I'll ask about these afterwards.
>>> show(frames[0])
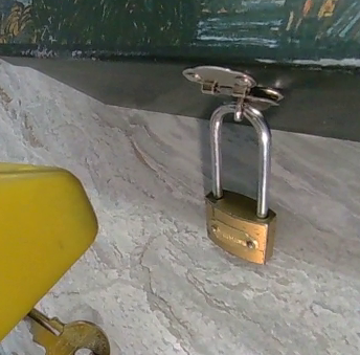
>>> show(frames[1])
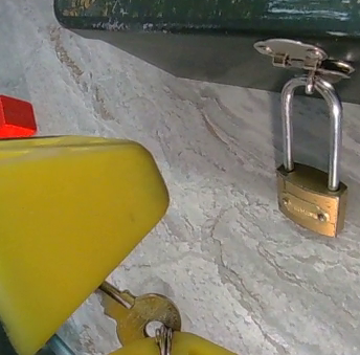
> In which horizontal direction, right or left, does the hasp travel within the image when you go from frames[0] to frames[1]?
Right.
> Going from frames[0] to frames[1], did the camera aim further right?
No.
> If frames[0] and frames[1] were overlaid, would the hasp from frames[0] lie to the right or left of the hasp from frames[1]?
Left.
